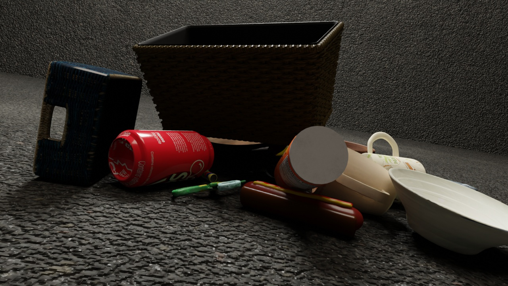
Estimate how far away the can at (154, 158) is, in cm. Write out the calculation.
Edges: (107, 158), (213, 158)
Actual span: about 15.0 cm
Span in the image = 213 - 107 = 106 px
Focal length: about 360 px
Depth = focal length * actual span / span in the image = 360 * 15.0 / 106 = 50.9 cm
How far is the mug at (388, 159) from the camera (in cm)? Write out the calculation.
Edges: (369, 138), (425, 173)
Actual span: about 11.2 cm
Span in the image = sqrt((425 - 369)^2 + (173 - 138)^2) = 66 px
Depth = focal length * actual span / span in the image = 360 * 11.2 / 66 = 61.1 cm
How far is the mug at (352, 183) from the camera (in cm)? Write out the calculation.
Edges: (314, 189), (395, 195)
Actual span: about 11.8 cm
Span in the image = sqrt((395 - 314)^2 + (195 - 189)^2) = 81 px
Depth = focal length * actual span / span in the image = 360 * 11.8 / 81 = 52.4 cm
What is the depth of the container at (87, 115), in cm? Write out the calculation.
Edges: (96, 66), (76, 185)
Actual span: about 17.2 cm
Span in the image = sqrt((96 - 76)^2 + (185 - 66)^2) = 121 px
Depth = focal length * actual span / span in the image = 360 * 17.2 / 121 = 51.2 cm
